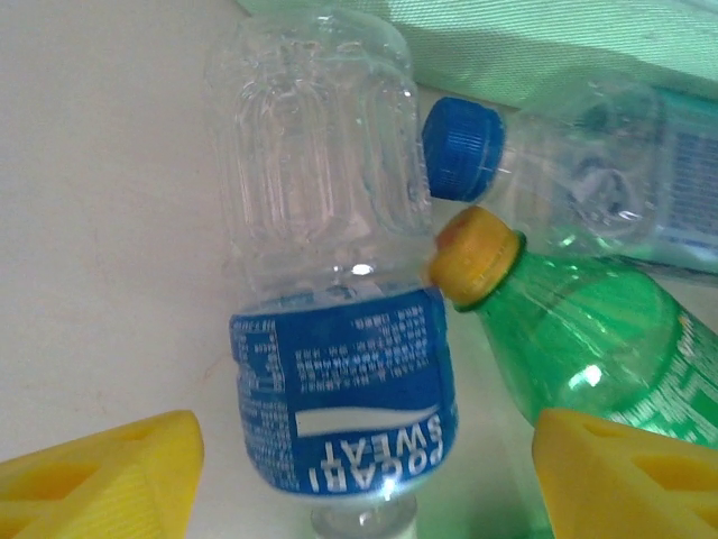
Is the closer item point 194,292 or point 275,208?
point 275,208

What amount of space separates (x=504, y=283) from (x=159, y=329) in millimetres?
117

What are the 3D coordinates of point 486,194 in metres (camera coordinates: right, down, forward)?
(0.041, -0.024, 0.142)

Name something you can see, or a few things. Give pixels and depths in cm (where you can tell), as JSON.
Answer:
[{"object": "green bottle", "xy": [583, 337], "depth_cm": 13.0}, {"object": "blue-capped clear bottle", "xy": [572, 180]}, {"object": "clear Pocari Sweat bottle", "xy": [337, 337]}]

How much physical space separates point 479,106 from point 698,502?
0.114 m

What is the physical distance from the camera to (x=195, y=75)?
157mm

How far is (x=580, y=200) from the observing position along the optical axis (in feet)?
0.457

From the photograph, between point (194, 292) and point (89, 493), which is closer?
point (89, 493)

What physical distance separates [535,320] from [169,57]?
15.3cm

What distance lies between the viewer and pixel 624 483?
0.063 metres

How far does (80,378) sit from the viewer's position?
0.487 feet

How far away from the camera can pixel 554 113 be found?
145 mm

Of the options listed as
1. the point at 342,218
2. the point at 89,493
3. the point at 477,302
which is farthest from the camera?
the point at 477,302

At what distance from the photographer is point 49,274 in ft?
0.482

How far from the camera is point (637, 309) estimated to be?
0.423ft

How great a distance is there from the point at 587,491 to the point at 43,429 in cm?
16.2

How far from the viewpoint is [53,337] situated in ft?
0.482

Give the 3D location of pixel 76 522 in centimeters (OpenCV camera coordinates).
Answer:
(-3.7, 3.3, 5.7)
